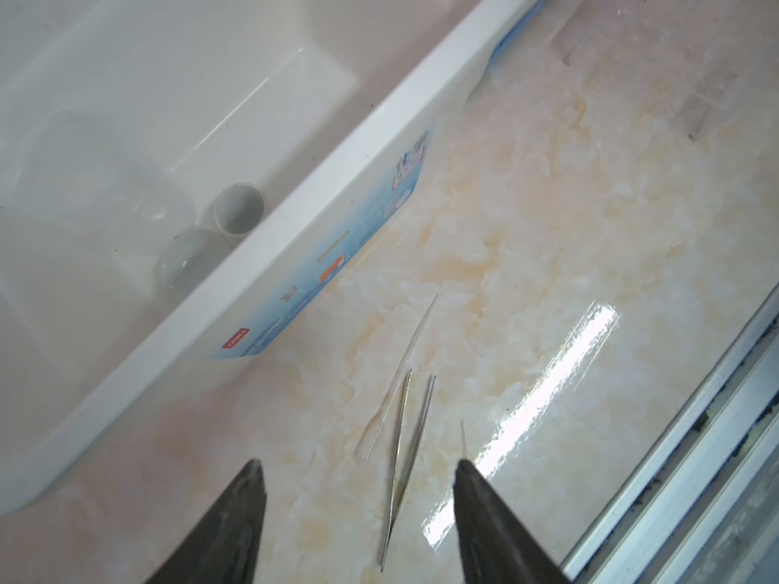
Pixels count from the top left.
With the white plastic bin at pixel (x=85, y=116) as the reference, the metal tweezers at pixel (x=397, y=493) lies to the right in the picture.
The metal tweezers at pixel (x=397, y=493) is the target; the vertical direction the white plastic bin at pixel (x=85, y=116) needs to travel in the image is down.
